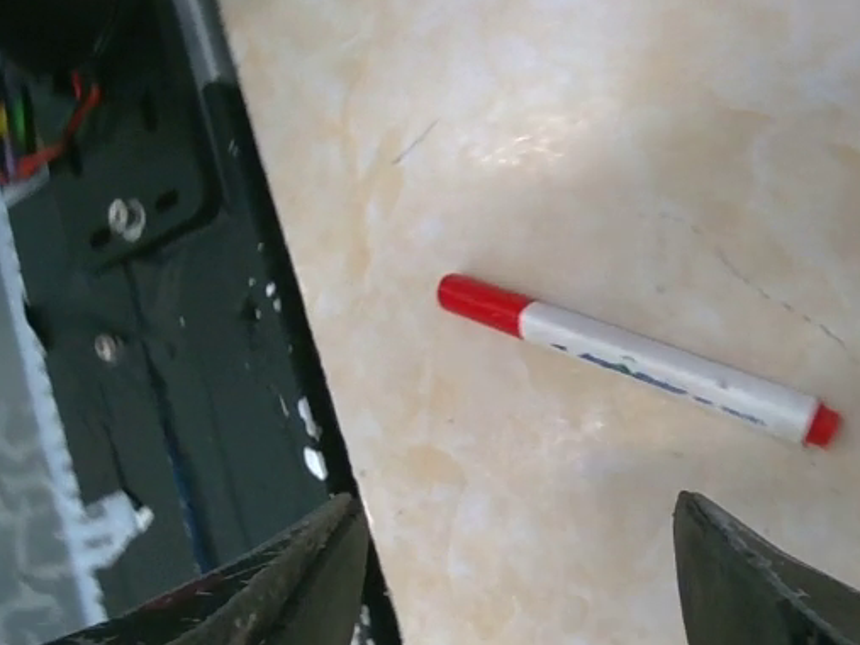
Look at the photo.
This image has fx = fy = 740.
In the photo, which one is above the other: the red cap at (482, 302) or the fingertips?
In the photo, the red cap at (482, 302) is above the fingertips.

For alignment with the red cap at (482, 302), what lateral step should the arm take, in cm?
About 1.3cm to the left, I think.

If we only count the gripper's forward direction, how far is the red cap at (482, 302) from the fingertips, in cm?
9.0cm.

